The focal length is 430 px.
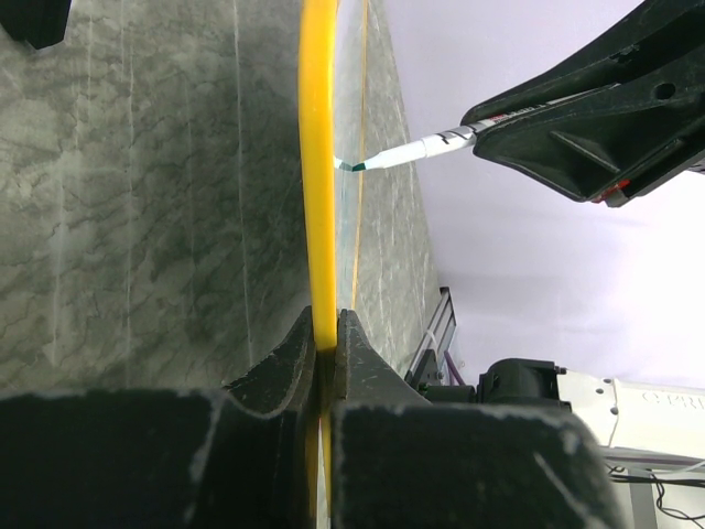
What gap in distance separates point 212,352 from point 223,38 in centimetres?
18.1

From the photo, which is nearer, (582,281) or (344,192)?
(344,192)

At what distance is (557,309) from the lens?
2.300 ft

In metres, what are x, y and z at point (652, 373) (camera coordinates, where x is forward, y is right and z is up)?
(0.702, 0.497, -0.174)

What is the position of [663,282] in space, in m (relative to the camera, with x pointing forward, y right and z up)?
(0.641, 0.470, -0.023)

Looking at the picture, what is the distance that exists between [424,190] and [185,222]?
20.79 inches

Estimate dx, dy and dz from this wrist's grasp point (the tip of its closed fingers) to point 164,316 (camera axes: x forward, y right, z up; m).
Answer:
(0.041, -0.077, -0.004)

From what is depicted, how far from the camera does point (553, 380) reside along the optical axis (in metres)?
0.425

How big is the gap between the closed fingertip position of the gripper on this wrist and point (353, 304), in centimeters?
22.8

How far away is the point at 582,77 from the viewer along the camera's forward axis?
20.0 cm

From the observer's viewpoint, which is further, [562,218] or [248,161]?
[562,218]

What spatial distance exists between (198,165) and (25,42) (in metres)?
0.084

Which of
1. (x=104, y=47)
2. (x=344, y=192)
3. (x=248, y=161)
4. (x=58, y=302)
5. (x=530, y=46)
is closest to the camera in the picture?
(x=58, y=302)

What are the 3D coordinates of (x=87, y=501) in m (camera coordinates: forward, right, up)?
(0.029, -0.018, -0.016)

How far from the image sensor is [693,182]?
57.8 cm

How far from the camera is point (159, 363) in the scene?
7.28 inches

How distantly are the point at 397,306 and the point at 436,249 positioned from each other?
261 millimetres

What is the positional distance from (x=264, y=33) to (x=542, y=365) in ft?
1.295

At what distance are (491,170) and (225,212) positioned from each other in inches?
20.01

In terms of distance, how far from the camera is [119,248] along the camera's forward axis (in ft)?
0.570

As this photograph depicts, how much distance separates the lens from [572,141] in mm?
205

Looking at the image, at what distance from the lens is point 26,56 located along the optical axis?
0.490ft

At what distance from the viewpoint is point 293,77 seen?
1.071 ft

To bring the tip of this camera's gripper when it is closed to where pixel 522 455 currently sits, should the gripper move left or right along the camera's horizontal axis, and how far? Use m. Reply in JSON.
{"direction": "right", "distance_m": 0.018}

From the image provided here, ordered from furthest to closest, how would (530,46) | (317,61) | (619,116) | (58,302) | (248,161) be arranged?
(530,46), (248,161), (619,116), (58,302), (317,61)

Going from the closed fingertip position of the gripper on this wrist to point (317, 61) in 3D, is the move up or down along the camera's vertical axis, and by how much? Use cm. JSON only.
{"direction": "up", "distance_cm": 5.0}

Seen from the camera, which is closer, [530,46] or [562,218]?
[530,46]
